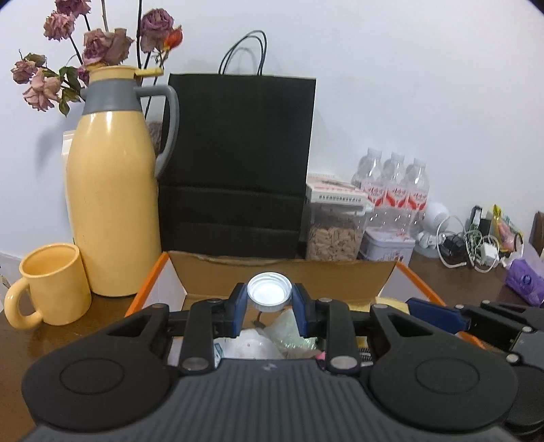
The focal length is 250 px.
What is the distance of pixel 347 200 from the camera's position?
0.391m

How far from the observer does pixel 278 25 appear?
1.351ft

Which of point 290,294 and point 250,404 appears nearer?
point 250,404

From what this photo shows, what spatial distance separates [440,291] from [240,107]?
487mm

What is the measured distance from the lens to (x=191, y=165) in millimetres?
408

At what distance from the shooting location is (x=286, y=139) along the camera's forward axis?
1.289ft

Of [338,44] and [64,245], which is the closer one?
[64,245]

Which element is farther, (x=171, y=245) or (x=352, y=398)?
(x=171, y=245)

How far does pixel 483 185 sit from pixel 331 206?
1.913ft

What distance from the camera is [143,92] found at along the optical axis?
0.886 ft

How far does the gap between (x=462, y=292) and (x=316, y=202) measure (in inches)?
13.88

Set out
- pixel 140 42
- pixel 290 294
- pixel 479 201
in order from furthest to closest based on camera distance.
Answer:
1. pixel 479 201
2. pixel 140 42
3. pixel 290 294

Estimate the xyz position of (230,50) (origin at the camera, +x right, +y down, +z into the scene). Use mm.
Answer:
(-83, -363, 427)

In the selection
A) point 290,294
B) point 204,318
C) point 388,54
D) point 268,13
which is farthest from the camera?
point 388,54

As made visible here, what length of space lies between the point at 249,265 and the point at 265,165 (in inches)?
6.93

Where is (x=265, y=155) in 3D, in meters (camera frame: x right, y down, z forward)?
(-0.008, -0.117, 0.404)

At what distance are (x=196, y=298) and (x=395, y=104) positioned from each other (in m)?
0.564

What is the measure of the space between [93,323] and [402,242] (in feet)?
1.741

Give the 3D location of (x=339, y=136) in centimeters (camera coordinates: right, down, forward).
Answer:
(14.8, -19.4, 50.8)

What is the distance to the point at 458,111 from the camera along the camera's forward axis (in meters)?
0.486

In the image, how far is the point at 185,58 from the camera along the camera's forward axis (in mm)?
426

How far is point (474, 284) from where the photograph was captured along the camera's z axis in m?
0.414

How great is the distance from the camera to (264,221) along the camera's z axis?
0.439 metres
